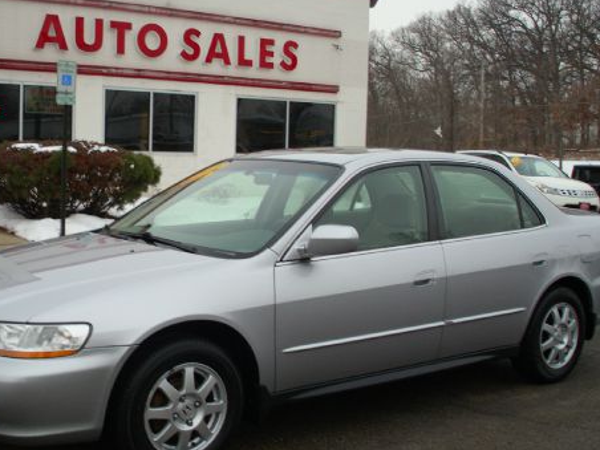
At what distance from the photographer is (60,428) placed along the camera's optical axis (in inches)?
145

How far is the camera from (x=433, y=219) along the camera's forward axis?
17.0 feet

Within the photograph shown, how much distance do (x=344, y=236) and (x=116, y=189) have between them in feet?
34.4

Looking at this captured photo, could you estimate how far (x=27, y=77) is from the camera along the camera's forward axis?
1794 cm

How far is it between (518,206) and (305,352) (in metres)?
2.10

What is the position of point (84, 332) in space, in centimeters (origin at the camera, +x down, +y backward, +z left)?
(47, -373, 95)

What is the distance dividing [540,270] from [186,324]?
2624 millimetres

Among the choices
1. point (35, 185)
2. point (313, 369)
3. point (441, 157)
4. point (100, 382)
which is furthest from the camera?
point (35, 185)

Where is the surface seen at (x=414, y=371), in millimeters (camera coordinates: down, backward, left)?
(846, -5013, -664)

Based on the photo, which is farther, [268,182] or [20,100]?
[20,100]

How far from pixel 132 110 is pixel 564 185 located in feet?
33.0

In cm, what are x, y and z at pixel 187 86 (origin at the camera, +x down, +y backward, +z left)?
(-323, -2015, 263)

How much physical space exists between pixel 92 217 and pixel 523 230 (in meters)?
9.76

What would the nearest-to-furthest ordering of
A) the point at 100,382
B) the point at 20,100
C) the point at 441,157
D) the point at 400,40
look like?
1. the point at 100,382
2. the point at 441,157
3. the point at 20,100
4. the point at 400,40

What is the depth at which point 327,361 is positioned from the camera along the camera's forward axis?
4.53 meters

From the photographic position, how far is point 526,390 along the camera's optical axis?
18.8 ft

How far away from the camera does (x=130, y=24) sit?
1914 cm

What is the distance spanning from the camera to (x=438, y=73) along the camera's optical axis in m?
67.6

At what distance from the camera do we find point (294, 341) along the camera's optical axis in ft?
14.4

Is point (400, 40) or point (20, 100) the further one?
point (400, 40)

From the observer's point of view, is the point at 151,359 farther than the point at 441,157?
No

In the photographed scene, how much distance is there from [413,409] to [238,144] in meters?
16.4

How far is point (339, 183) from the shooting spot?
4.84m
